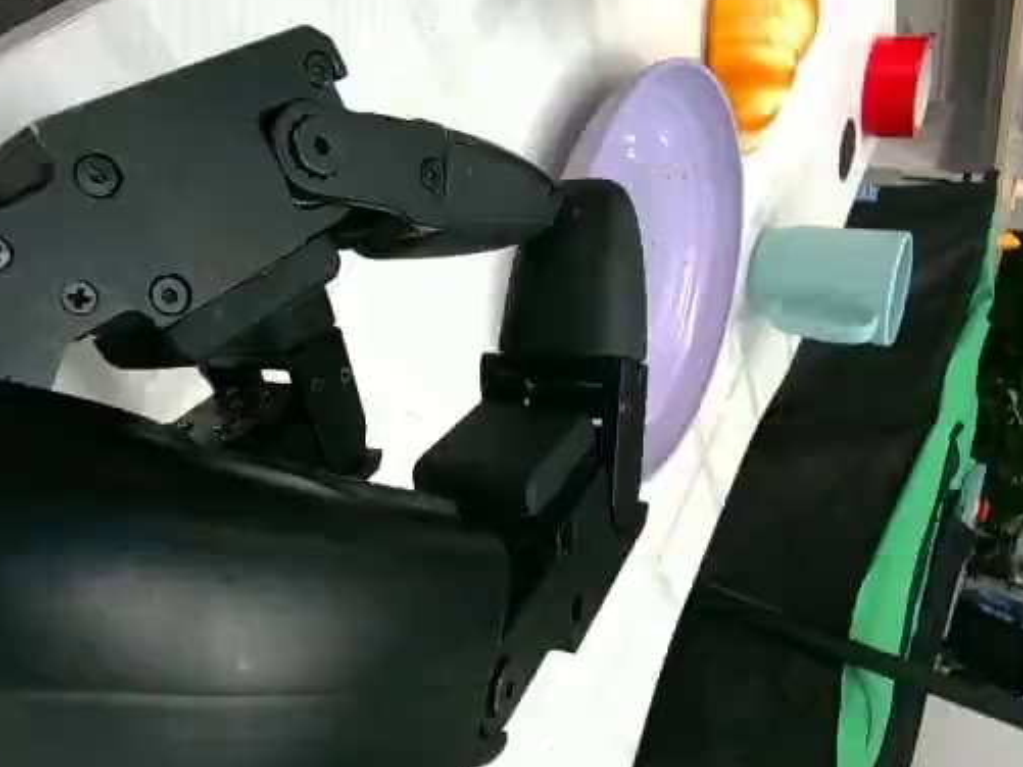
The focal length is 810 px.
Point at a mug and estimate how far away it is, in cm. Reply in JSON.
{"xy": [827, 282], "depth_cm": 52.5}
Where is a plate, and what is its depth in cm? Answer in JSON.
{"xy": [664, 139], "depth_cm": 38.4}
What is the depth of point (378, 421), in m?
0.254
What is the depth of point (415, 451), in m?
0.274
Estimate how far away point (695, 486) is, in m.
0.538
